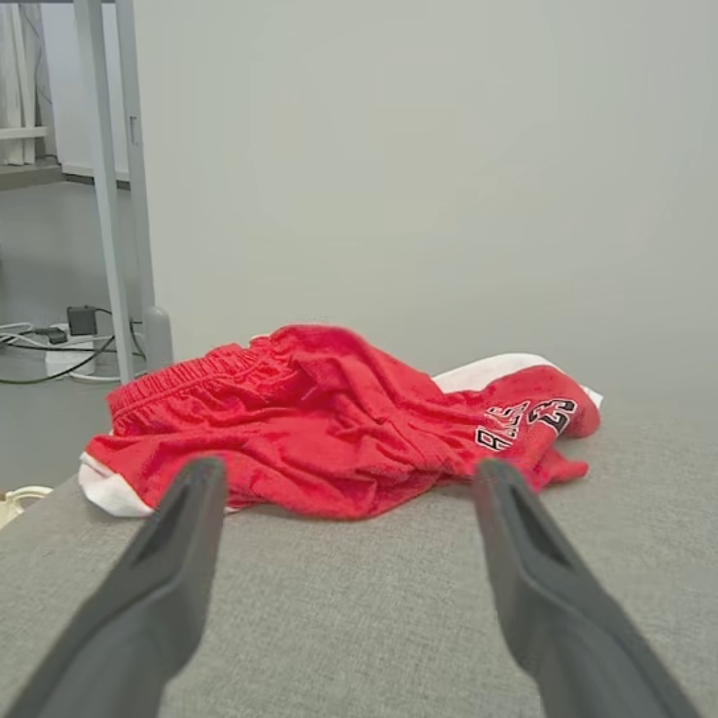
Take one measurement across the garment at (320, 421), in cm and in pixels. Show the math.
Real span ≈ 30.5 cm
Edge pixels: (111, 417), (598, 428)
Span in pixels = √((598 − 111)² + (428 − 417)²) = 487 px
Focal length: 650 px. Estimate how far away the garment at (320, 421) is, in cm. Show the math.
Distance from the camera = focal length × real span / span in pixels = 650 × 30.5 / 487 = 40.7 cm
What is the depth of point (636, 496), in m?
0.358
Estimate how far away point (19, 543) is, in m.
0.328
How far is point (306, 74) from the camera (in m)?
0.767
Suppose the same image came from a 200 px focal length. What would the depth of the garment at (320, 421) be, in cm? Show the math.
Distance from the camera = focal length × real span / span in pixels = 200 × 30.5 / 487 = 12.5 cm
